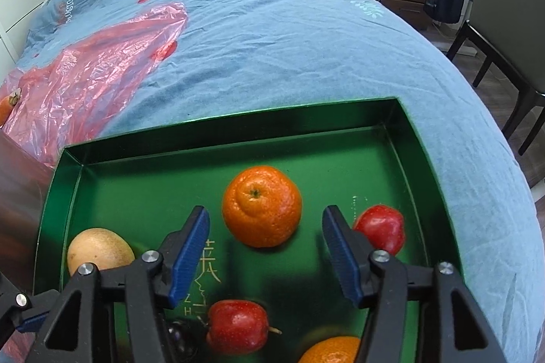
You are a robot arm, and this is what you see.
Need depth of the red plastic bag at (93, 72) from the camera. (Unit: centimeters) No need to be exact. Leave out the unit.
28
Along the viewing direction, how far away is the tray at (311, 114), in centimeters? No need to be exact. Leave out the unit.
16
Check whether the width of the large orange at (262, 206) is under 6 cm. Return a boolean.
True
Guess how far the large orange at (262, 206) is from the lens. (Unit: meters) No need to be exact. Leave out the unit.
0.11
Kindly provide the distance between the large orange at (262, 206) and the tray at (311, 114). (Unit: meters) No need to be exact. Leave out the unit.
0.08
